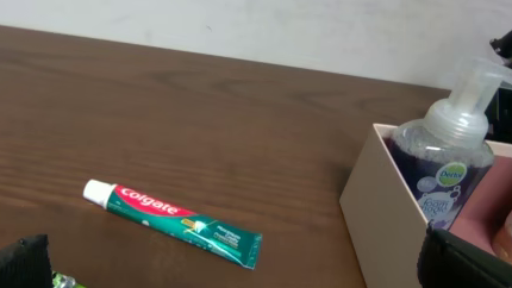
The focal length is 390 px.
Tool tip moves 7 cm along its heading. Still short of the bottle at 441,151 afterwards?

yes

Would the gripper have to move left or right to meet the bottle at 441,151?

right

gripper pushed 30 cm where it points... still short of the tube at 189,226?

no

Where does the tube at 189,226 sit laterally compared with the fingertips, in cm? No need to be exact. Just the number. Use signs: + is left.

3

